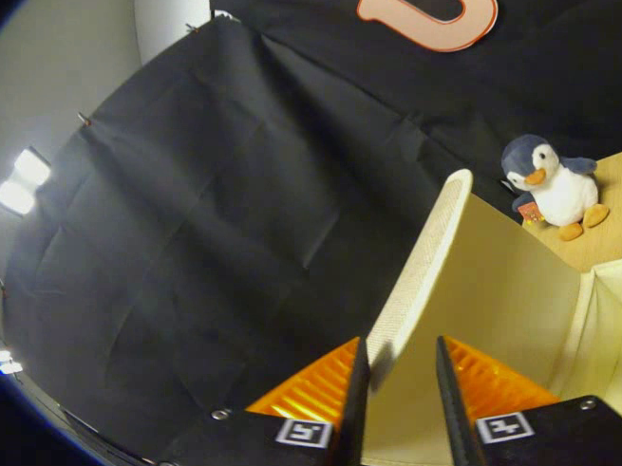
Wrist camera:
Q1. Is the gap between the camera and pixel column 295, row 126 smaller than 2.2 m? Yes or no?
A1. yes

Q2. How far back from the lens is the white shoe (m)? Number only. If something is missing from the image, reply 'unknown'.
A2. unknown

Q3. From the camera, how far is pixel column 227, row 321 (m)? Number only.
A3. 0.840

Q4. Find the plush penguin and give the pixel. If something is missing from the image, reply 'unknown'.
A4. column 552, row 185

